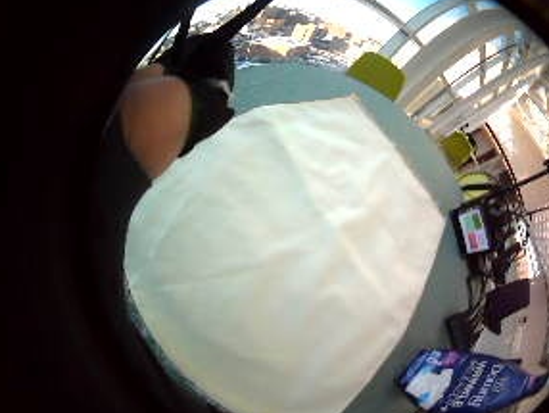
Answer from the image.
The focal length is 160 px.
The distance from the camera to pixel (334, 308) is 12.5 cm.
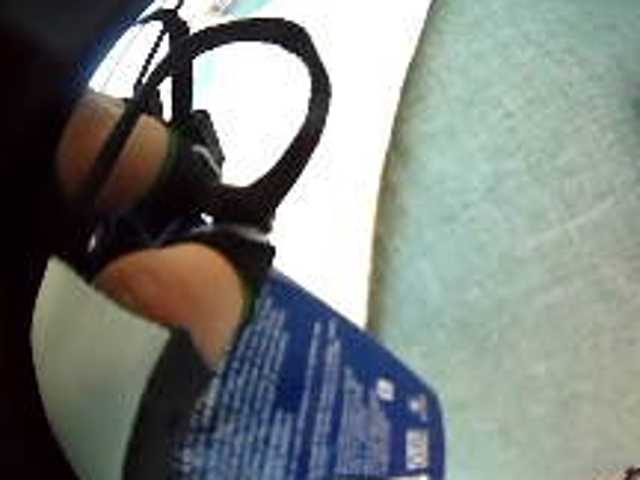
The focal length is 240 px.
The distance from the camera to pixel (552, 200) is 7.4 cm.
